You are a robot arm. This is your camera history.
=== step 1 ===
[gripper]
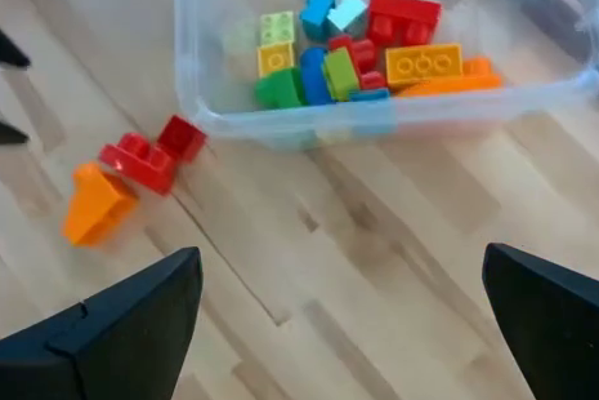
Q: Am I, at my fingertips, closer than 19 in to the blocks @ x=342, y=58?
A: Yes
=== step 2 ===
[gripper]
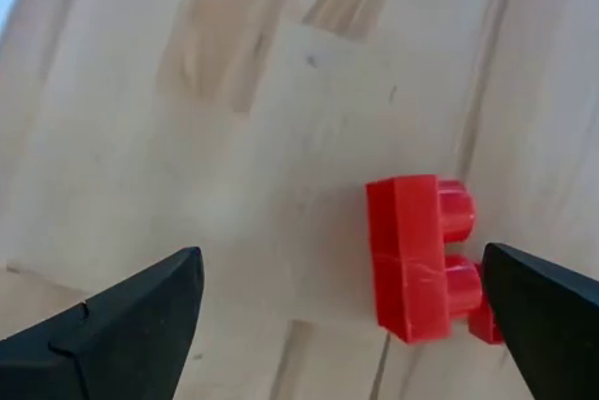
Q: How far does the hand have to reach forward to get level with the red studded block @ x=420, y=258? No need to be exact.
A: Looks like 2 in.
